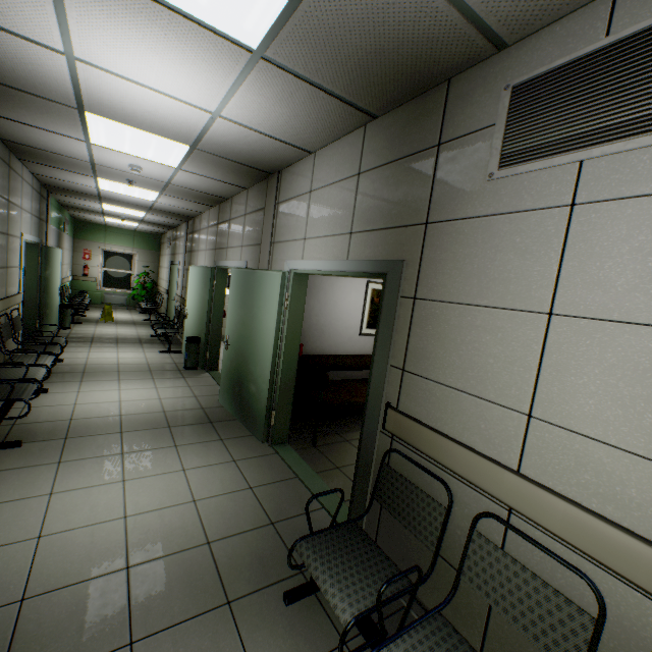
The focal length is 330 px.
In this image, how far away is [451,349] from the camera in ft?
6.27

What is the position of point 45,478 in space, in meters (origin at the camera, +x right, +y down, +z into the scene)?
(-2.42, 1.31, 2.81)

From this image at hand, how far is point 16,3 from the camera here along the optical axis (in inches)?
73.0

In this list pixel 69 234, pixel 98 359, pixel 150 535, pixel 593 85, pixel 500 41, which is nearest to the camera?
pixel 593 85

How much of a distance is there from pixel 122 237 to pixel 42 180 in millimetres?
7579

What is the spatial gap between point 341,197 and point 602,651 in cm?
309

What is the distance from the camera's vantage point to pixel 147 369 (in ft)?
20.2

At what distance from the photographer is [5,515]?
92.9 inches

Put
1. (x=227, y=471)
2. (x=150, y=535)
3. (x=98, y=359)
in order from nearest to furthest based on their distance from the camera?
(x=150, y=535) → (x=227, y=471) → (x=98, y=359)

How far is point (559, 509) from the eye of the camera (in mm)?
1383

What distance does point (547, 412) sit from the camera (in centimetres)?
148

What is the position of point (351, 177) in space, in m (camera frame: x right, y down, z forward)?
(0.22, -1.28, 2.82)

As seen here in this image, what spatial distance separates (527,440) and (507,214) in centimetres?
113

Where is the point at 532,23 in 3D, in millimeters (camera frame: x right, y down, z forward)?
(979, -1433, 1547)

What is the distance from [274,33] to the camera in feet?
6.02

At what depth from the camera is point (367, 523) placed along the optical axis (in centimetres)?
244

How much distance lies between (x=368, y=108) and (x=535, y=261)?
1.72 meters

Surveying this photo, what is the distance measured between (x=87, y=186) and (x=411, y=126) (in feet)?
22.4

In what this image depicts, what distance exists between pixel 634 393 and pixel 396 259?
1466 mm

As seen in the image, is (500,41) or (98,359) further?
(98,359)

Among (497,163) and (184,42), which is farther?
(184,42)

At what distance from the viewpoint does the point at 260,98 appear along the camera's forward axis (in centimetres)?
248

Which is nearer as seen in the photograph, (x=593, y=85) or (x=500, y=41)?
(x=593, y=85)
